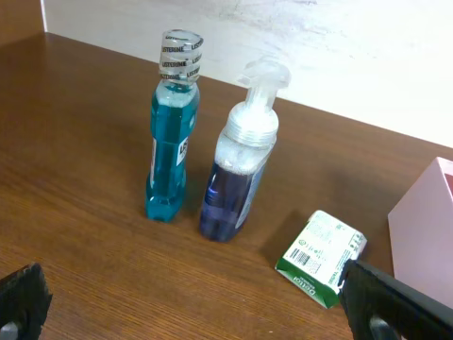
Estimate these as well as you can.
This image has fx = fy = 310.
**Question:** Does dragging the green-and-white carton at x=327, y=244 rightward take it away from the middle of the image?
**Answer:** yes

**Question:** If the green-and-white carton at x=327, y=244 were pushed a little toward the right edge of the frame, would it get farther from the centre?
**Answer:** yes

